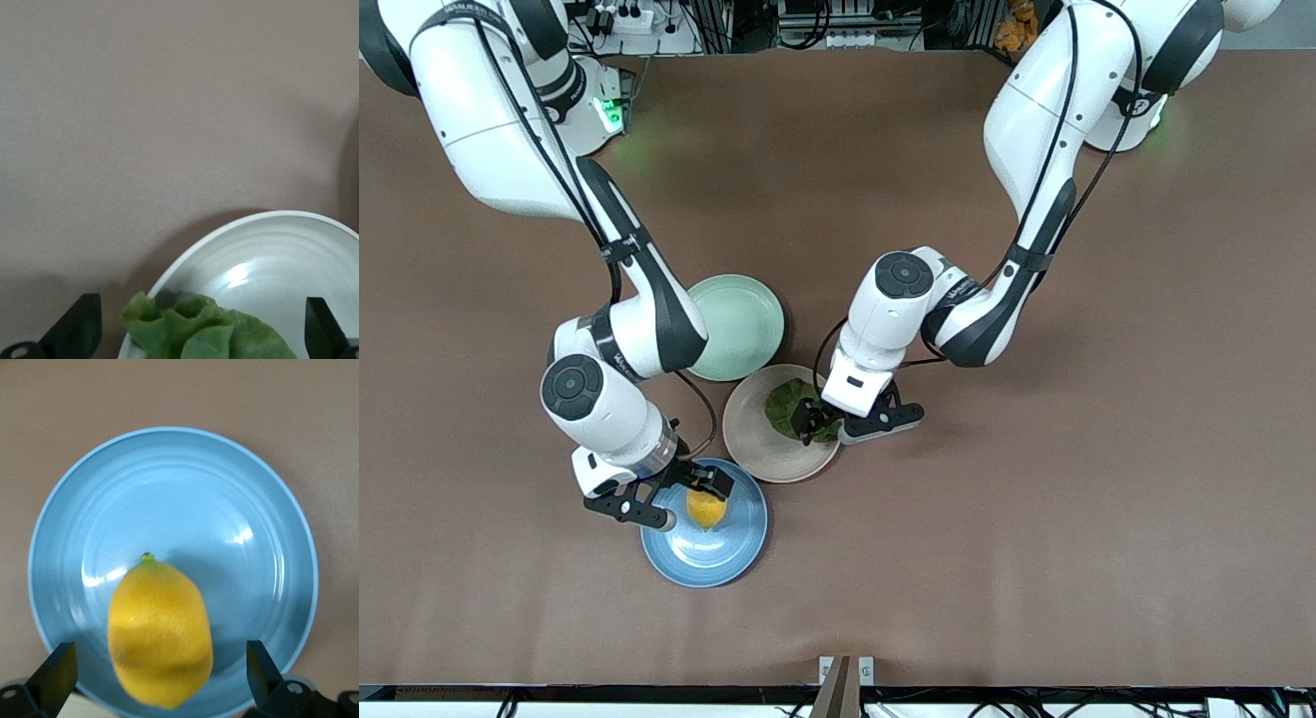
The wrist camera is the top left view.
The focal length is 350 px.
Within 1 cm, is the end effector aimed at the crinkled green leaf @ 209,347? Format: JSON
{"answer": false}
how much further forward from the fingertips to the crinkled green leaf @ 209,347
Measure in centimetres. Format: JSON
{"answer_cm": 0.6}
